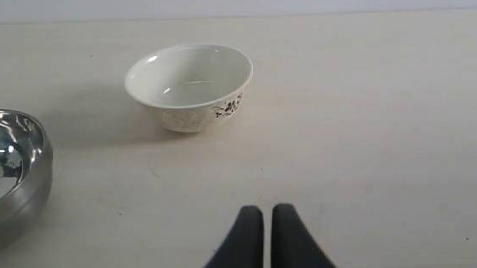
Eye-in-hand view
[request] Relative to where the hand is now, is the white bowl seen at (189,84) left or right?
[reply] Left
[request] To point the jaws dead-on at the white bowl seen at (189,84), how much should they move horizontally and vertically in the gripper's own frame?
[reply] Left by 8.5 cm / down by 5.3 cm
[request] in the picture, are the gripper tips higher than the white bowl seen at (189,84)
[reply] No
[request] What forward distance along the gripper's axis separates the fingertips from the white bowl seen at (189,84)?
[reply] 35.8 cm
